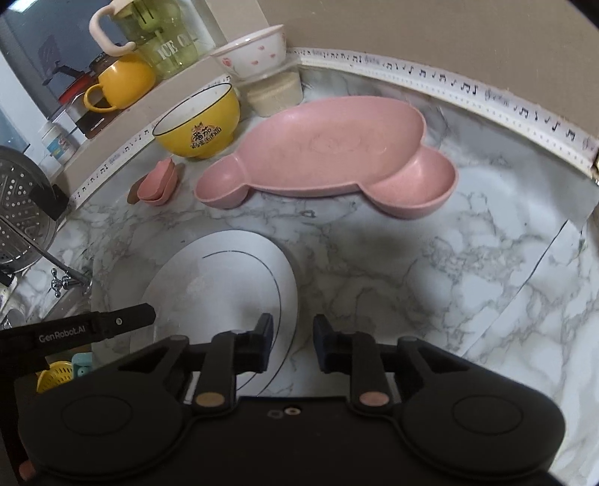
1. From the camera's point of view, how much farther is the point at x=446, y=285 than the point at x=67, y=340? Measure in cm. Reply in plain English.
4.1 cm, approximately.
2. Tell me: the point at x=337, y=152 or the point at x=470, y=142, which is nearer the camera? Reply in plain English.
The point at x=470, y=142 is closer.
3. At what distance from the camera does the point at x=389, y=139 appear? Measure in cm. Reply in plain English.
Estimated at 24.5 cm.
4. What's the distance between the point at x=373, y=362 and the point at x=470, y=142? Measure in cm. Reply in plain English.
Close to 22.3 cm.
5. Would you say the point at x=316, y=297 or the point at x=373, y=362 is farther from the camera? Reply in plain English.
My answer is the point at x=316, y=297.
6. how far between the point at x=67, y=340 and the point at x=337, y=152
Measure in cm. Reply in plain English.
Straight line: 28.2 cm.
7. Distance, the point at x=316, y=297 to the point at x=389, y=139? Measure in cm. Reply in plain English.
Around 17.1 cm, point to point.
